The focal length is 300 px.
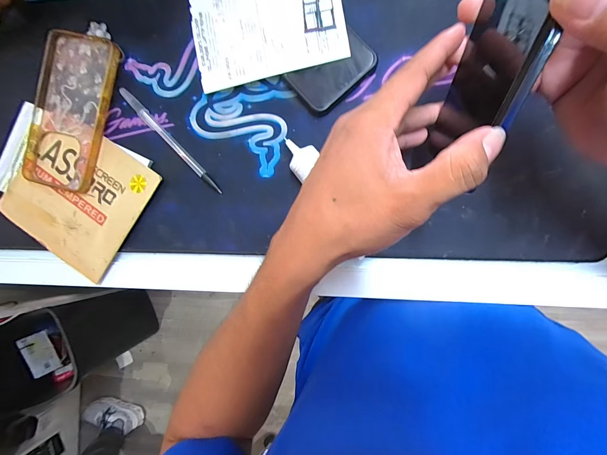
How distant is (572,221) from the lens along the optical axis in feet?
0.874

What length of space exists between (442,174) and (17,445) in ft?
5.347

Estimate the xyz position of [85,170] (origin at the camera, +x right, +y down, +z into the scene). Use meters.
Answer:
(-0.237, -0.062, 0.323)

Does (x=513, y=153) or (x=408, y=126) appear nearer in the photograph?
(x=408, y=126)

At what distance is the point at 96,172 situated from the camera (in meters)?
0.323

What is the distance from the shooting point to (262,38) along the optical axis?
299 mm

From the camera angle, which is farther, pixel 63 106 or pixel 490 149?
pixel 63 106

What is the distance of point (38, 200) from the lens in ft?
1.071

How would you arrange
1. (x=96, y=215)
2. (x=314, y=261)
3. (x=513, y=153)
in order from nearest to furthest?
(x=314, y=261) → (x=513, y=153) → (x=96, y=215)

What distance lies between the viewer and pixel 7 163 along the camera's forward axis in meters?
0.333

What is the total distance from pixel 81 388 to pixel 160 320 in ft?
1.304

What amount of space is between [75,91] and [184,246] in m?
0.210

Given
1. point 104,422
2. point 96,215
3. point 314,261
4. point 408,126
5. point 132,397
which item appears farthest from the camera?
point 132,397

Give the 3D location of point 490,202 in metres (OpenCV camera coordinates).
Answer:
(0.174, -0.023, 0.275)

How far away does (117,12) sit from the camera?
0.337 m

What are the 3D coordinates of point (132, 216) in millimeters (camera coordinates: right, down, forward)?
(-182, -12, 315)

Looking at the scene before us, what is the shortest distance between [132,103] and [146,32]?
0.086 m

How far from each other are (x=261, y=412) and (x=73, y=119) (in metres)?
0.366

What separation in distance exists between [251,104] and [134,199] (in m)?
0.160

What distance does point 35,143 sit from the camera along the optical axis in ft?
1.085

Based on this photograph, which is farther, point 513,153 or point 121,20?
point 121,20

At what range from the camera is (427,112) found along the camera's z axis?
22.8 cm

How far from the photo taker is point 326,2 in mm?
290
